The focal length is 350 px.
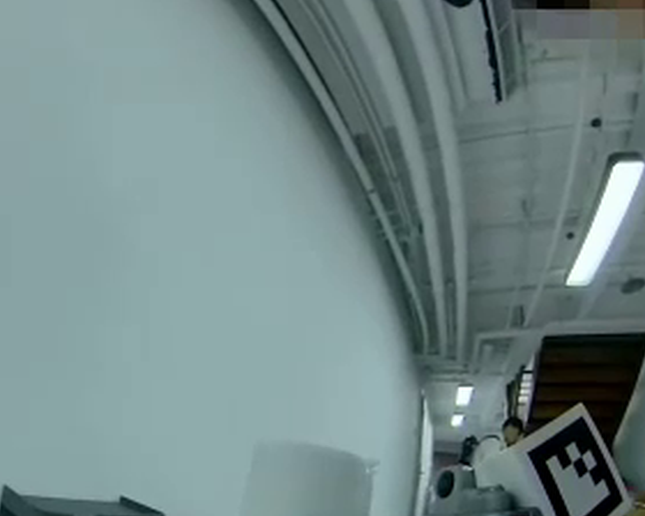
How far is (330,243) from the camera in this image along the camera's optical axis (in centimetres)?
148.3

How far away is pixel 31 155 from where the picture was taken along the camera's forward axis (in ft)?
1.12

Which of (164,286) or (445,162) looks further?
(445,162)

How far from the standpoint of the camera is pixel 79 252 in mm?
381

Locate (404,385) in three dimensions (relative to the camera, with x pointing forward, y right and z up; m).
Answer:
(3.208, 0.796, -1.118)

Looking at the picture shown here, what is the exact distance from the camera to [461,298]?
304.2 cm

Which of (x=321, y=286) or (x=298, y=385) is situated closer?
(x=298, y=385)

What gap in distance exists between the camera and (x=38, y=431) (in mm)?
258

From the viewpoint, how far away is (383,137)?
1891mm

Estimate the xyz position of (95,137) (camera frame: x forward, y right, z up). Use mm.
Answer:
(455, -316, 203)

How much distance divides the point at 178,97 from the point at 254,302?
478mm

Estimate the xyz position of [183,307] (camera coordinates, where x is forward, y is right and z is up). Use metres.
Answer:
(0.557, -0.231, -0.078)

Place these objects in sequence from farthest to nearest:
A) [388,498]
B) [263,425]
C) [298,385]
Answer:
[388,498]
[298,385]
[263,425]

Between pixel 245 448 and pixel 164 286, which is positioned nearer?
pixel 164 286

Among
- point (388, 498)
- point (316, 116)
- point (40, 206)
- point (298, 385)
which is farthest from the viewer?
point (388, 498)

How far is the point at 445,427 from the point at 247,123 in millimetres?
7933

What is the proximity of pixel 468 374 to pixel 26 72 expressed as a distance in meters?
5.89

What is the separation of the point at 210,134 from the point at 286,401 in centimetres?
68.8

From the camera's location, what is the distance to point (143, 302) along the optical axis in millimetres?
471

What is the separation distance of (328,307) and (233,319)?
25.87 inches

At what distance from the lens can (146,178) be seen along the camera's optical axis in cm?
54.3

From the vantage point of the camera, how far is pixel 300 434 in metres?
0.93

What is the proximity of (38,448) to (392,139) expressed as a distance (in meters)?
2.00
